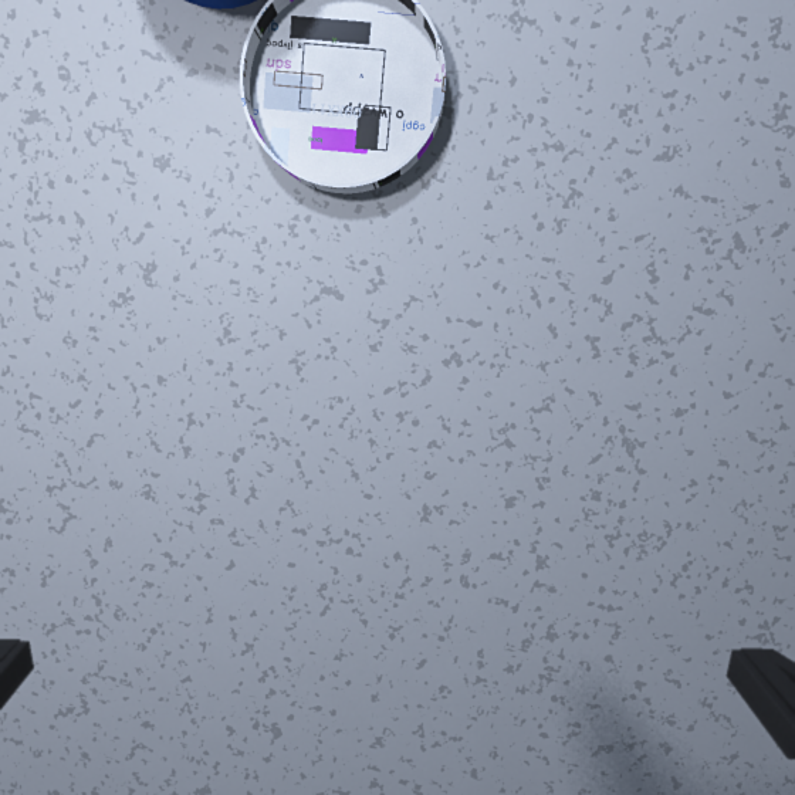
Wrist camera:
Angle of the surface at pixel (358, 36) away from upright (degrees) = 90
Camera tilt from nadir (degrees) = 8
